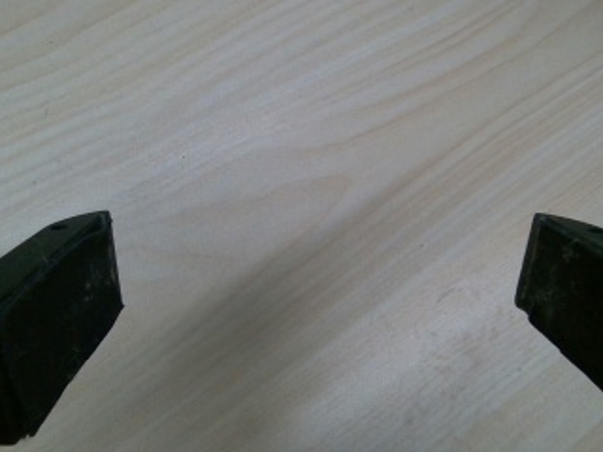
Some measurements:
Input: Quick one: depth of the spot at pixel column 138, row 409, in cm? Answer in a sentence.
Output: The depth of the spot at pixel column 138, row 409 is 13.5 cm.
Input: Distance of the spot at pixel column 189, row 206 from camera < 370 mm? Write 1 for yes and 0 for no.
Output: 1
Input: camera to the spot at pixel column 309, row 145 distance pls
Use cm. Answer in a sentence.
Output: Relative to the camera, the spot at pixel column 309, row 145 sits at a depth of 16.7 cm.
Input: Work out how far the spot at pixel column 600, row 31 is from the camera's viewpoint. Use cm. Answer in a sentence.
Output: Along the camera's viewing axis, the spot at pixel column 600, row 31 is 20.8 cm out.
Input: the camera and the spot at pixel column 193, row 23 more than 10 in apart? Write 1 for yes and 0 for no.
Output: 0
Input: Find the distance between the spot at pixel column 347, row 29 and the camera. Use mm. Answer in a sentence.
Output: The camera sees the spot at pixel column 347, row 29 at a depth of 182 mm.
